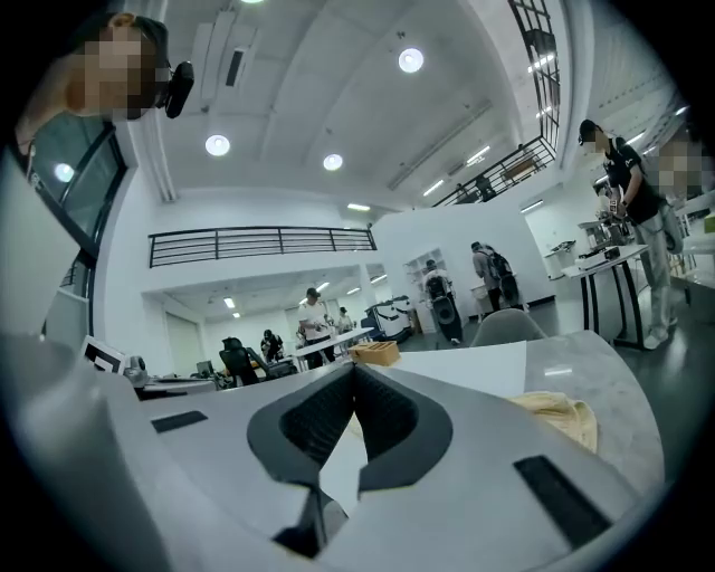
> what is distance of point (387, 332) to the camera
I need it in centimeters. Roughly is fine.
Maybe 382cm.
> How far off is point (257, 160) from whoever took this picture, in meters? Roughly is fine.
Approximately 4.02m.
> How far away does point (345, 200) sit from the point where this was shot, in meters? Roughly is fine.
5.71m from the camera.
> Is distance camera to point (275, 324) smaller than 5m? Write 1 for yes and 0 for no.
0
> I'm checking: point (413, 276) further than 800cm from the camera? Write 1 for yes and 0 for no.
0
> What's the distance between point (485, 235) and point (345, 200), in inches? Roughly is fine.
Somewhere around 180in.
